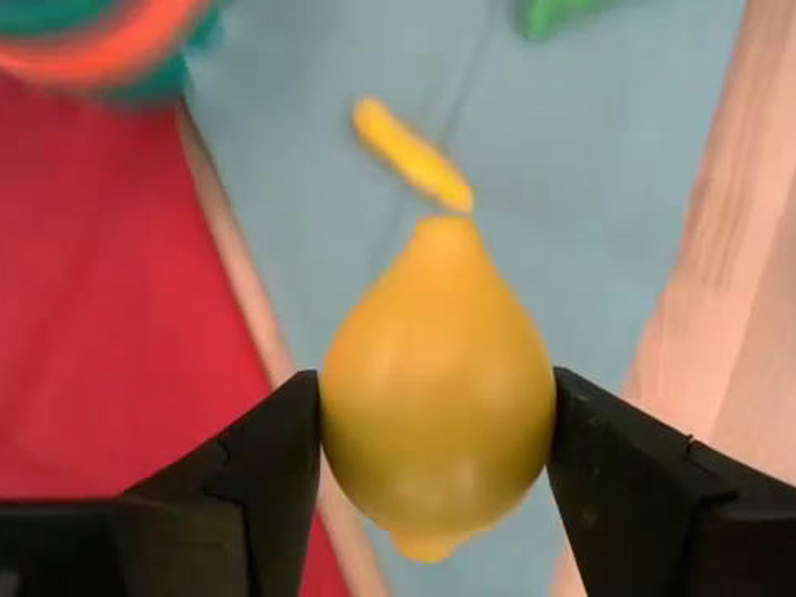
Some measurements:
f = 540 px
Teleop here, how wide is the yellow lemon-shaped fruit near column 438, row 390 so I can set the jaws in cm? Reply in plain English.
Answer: A gripper closing on the yellow lemon-shaped fruit near column 438, row 390 needs an opening of about 4 cm.
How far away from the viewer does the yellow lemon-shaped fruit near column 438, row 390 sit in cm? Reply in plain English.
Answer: The camera sees the yellow lemon-shaped fruit near column 438, row 390 at a depth of 9 cm.
